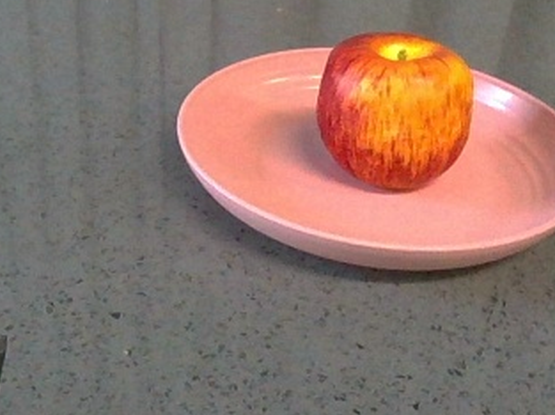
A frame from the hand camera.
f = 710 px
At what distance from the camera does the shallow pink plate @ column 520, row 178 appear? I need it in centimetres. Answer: 34.0 centimetres
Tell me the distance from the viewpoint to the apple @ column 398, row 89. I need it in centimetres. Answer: 30.2 centimetres
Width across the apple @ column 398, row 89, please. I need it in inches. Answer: 2.7 inches
